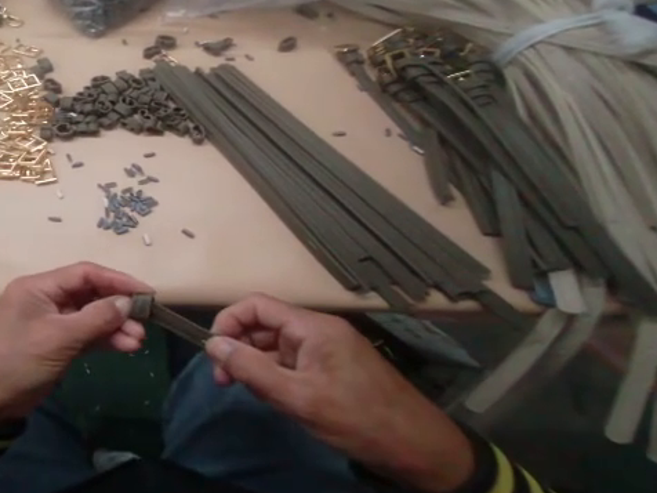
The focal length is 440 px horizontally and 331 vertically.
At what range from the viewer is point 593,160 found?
434 mm

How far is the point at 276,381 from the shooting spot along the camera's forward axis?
0.762 feet

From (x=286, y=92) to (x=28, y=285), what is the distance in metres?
0.332

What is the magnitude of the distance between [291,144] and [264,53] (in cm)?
15.5

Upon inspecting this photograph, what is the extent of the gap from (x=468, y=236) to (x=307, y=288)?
0.442ft

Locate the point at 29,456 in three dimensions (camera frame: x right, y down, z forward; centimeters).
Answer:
(-19.7, 20.5, 29.7)

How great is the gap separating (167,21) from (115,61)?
9.8 centimetres

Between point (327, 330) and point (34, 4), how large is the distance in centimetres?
51.3

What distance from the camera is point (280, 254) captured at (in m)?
0.344

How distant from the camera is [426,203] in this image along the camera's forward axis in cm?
41.1

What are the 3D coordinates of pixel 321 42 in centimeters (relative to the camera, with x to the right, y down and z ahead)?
(0.6, -27.6, 47.4)

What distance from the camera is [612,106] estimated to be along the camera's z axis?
430 millimetres

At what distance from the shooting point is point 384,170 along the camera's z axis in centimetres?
41.2

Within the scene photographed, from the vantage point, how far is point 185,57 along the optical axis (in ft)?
1.315

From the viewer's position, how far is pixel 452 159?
0.436 meters

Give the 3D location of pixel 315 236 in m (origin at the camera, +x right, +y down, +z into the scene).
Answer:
(-0.008, -0.009, 0.358)

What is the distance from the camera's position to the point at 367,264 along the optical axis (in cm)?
36.1
